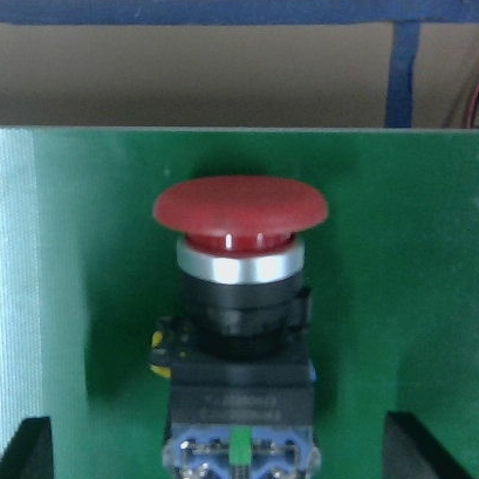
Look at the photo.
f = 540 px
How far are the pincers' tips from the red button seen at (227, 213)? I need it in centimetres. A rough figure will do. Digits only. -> 7
